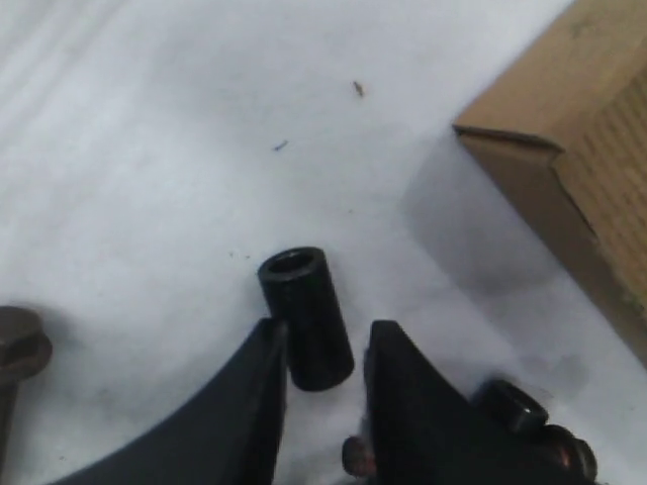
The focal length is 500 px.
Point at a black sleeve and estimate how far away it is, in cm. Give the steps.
Location: (305, 319)
Edges: (287, 251), (329, 388)
Size in the image = √((329 − 287)² + (388 − 251)²) = 143 px
Actual size ≈ 3.5 cm
Depth = focal length × actual size ÷ size in the image = 500 × 3.5 ÷ 143 = 12.2 cm
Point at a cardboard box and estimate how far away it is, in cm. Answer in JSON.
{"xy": [575, 151], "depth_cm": 9.9}
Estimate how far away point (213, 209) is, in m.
0.12
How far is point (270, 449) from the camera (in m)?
0.10
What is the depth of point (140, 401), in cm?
13.3
